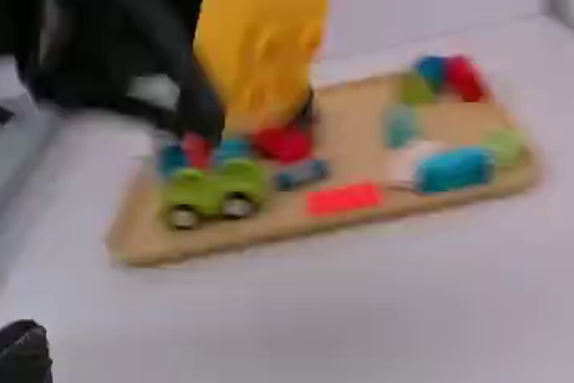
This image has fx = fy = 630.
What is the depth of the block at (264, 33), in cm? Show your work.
Real span ≈ 3.6 cm
Opposite edges: (197, 20), (319, 45)
Apparent span = √((319 - 197)² + (45 - 20)²) = 125 px
Distance from the camera = focal length · real span / apparent span = 630 · 3.6 / 125 = 18.1 cm
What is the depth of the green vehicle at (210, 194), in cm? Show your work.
Real span ≈ 9.4 cm
Opposite edges: (163, 204), (269, 182)
Apparent span = √((269 - 163)² + (204 - 182)²) = 108 px
Distance from the camera = focal length · real span / apparent span = 630 · 9.4 / 108 = 54.8 cm
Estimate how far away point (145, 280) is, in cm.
50.5
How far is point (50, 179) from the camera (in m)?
0.690
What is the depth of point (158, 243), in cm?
53.4
